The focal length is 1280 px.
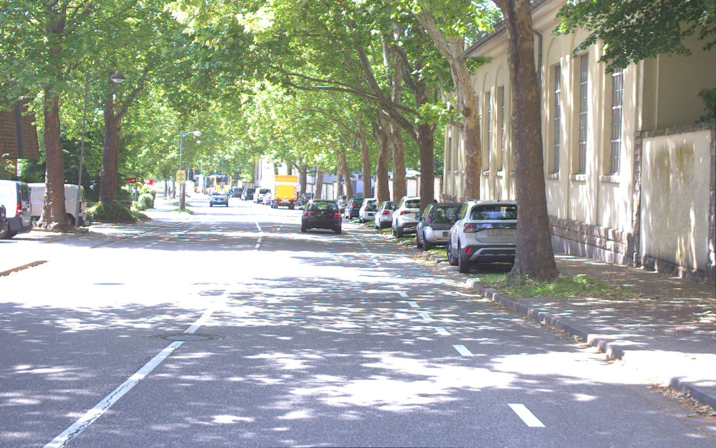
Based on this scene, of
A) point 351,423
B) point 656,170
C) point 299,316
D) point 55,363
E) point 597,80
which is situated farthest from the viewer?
point 597,80

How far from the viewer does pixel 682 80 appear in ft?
91.9

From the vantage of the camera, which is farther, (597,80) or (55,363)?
(597,80)

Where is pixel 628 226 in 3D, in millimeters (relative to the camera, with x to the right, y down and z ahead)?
(6439, 154, 30132)

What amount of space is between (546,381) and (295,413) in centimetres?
275

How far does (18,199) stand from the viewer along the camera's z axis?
130 ft

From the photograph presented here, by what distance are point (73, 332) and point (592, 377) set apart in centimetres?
603

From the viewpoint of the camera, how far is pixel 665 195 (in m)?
26.5

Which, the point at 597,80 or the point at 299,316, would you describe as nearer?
the point at 299,316

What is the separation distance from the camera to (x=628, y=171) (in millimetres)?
30905

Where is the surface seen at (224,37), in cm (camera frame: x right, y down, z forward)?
(-342, -468, 3324)

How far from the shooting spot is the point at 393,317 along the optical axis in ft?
55.0

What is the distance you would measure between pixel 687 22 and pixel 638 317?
883cm

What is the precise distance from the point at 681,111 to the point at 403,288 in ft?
30.7

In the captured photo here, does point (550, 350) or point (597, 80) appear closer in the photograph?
point (550, 350)

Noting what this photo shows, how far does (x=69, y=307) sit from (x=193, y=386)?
737 centimetres

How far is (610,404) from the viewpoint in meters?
9.75

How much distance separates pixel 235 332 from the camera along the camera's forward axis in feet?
47.1

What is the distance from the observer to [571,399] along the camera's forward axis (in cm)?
998

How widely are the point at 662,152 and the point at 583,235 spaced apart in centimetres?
824

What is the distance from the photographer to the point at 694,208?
24.2 metres

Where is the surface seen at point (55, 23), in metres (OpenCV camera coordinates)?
(-9.61, -6.23, 40.93)

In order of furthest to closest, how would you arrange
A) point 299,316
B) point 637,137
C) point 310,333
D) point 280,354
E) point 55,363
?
1. point 637,137
2. point 299,316
3. point 310,333
4. point 280,354
5. point 55,363
